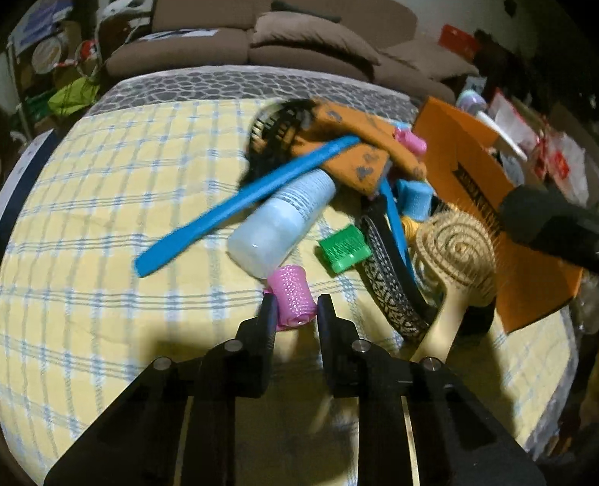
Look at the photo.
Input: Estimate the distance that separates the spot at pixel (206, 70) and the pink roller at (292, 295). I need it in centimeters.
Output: 46 cm
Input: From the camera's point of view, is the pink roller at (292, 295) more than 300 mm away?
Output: no
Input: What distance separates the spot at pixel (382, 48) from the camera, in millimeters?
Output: 1109 mm
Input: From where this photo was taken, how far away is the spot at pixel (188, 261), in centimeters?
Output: 14 cm
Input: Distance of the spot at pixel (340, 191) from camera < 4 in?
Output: no
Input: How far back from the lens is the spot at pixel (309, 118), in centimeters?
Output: 16 cm
